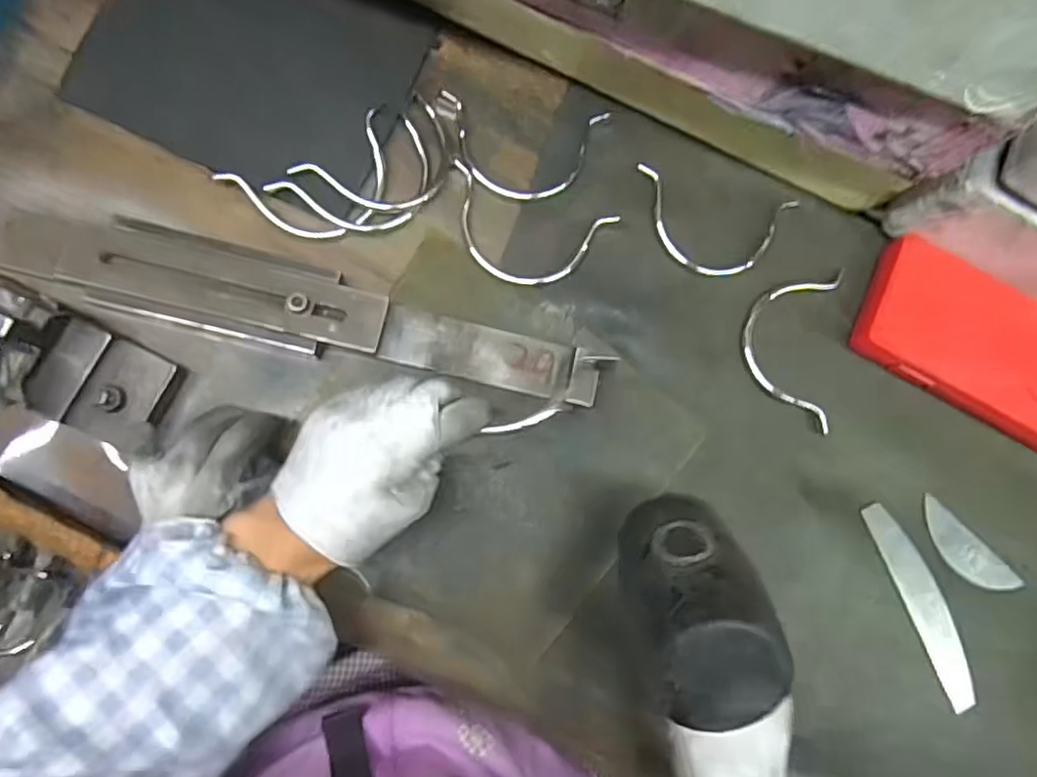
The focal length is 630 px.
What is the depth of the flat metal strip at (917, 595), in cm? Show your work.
Edges: (877, 502), (973, 707)
Physical size ≈ 16.6 cm
Apparent size = √((973 - 877)² + (707 - 502)²) = 226 px
Depth = focal length · physical size / apparent size = 630 · 16.6 / 226 = 46.3 cm
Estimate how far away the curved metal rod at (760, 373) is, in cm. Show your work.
Edges: (838, 270), (825, 436)
Physical size ≈ 12.3 cm
Apparent size = √((838 - 825)² + (436 - 270)²) = 167 px
Depth = focal length · physical size / apparent size = 630 · 12.3 / 167 = 46.4 cm
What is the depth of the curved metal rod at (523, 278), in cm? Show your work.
Edges: (458, 171), (620, 220)
Physical size ≈ 12.1 cm
Apparent size = √((620 - 458)² + (220 - 171)²) = 169 px
Depth = focal length · physical size / apparent size = 630 · 12.1 / 169 = 45.1 cm
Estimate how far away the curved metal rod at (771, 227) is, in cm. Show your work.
Edges: (635, 165), (798, 205)
Physical size ≈ 12.5 cm
Apparent size = √((798 - 635)² + (205 - 165)²) = 168 px
Depth = focal length · physical size / apparent size = 630 · 12.5 / 168 = 46.9 cm
